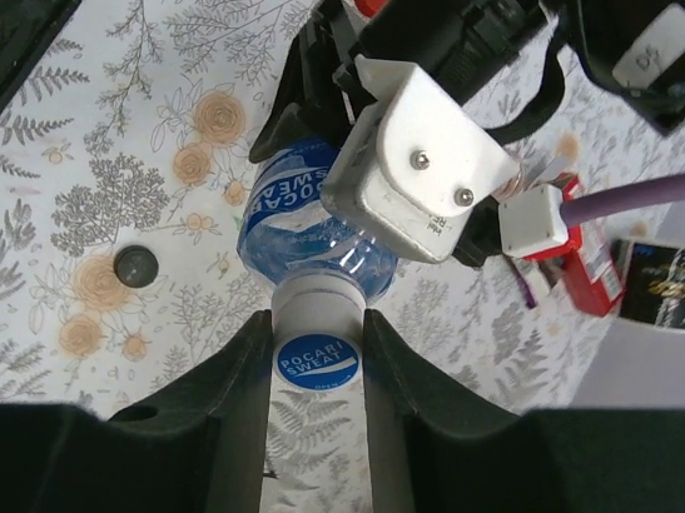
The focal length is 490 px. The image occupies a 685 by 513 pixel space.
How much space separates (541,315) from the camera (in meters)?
0.608

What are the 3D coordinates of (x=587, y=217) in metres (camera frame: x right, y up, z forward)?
(0.068, 0.011, 0.138)

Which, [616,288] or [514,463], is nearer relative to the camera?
[514,463]

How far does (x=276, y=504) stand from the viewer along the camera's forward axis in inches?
17.98

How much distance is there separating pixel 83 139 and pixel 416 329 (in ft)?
1.135

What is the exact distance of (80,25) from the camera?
0.311 m

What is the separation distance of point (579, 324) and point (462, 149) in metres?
0.584

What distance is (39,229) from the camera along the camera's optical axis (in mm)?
319

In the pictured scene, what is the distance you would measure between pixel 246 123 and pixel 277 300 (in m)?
0.259

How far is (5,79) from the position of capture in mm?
299

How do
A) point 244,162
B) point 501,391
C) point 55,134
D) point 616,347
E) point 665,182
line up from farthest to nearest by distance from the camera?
point 616,347, point 501,391, point 244,162, point 55,134, point 665,182

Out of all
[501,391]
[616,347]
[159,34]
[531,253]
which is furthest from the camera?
[616,347]

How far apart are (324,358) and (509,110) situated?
454mm

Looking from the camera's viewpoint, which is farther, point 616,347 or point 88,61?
point 616,347

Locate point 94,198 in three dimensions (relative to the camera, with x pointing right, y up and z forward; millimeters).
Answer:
(-172, 40, 333)

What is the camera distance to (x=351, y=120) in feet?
0.642

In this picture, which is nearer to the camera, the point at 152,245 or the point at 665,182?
the point at 665,182

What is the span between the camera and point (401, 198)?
0.144 metres

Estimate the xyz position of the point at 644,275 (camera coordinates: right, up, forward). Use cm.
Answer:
(36.4, -2.3, 60.3)

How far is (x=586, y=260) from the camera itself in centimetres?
56.5

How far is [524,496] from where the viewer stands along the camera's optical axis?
0.035m

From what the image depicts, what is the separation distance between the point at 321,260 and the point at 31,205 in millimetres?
247

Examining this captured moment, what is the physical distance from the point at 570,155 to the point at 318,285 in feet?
1.726
